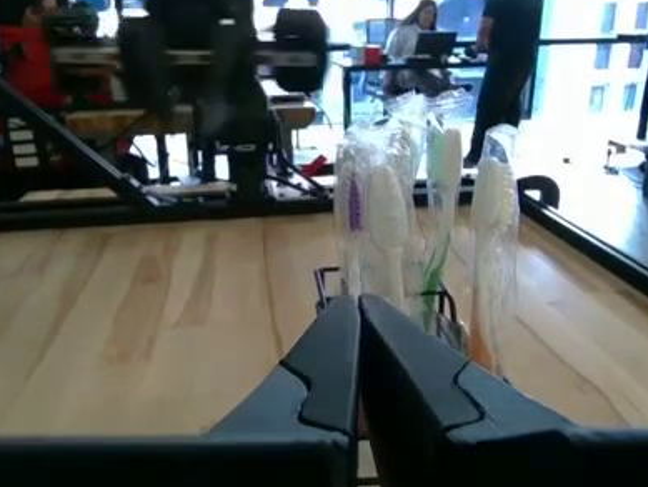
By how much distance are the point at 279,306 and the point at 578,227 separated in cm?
37.5

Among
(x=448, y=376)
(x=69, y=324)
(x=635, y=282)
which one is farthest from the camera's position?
(x=635, y=282)

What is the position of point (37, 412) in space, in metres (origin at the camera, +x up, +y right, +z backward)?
(-0.116, -0.198, -0.368)

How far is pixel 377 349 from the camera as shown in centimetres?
8.6

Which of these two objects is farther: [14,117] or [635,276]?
[14,117]

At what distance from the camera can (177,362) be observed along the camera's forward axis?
16.60 inches

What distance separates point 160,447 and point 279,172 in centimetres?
73.3

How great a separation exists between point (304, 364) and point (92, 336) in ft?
1.431

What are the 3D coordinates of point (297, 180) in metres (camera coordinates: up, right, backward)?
(0.091, -0.039, -0.785)

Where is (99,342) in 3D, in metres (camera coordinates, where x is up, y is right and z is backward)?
(-0.083, -0.189, -0.450)

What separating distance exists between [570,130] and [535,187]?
4286 millimetres

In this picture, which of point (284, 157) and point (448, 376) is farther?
point (284, 157)

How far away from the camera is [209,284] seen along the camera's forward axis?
1.794 ft

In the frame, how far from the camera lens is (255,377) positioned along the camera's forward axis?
15.91 inches

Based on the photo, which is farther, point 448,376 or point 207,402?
point 207,402

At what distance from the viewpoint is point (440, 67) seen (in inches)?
141.05

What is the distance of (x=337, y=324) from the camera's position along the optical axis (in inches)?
3.52

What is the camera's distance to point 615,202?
10.740 feet

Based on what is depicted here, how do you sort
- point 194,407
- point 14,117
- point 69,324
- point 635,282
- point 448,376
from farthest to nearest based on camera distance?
1. point 14,117
2. point 635,282
3. point 69,324
4. point 194,407
5. point 448,376

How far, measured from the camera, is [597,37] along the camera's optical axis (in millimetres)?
4367

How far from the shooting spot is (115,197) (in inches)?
29.63

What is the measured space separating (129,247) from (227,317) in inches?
8.60

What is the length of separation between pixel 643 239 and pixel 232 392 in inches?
114.51
